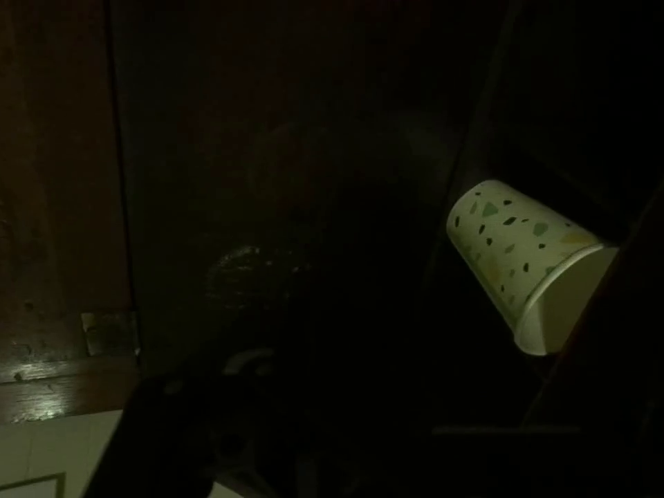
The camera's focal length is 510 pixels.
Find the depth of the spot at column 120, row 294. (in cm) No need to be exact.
Approximately 33 centimetres.
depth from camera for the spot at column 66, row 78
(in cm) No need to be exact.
That's 25 centimetres.
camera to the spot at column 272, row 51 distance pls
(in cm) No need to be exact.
It's 27 centimetres away.
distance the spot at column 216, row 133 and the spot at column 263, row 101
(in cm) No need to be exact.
About 3 centimetres apart.
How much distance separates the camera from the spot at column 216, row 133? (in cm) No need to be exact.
Looks like 29 centimetres.
